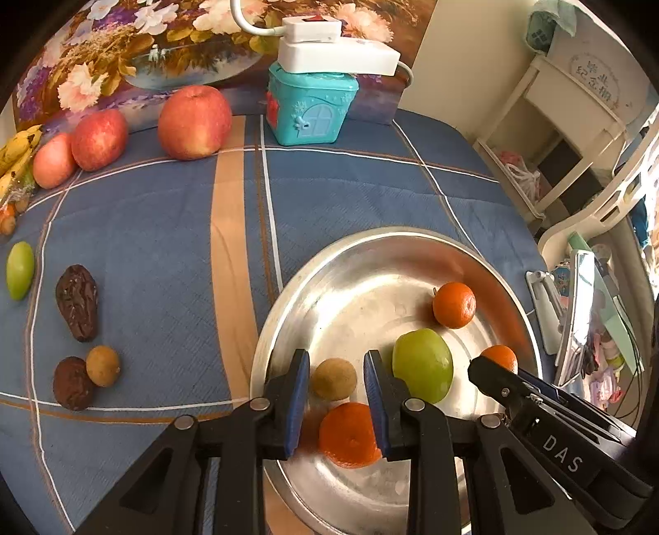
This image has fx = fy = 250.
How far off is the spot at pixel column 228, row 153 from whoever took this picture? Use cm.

About 20.6 centimeters

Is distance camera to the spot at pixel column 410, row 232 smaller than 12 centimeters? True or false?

False

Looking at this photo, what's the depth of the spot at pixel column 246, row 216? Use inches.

About 7.0 inches

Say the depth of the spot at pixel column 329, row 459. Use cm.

About 11.7 centimeters

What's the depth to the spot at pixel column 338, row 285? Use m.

About 0.167 meters

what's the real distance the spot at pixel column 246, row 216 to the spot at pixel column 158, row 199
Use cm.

About 8.6 centimeters

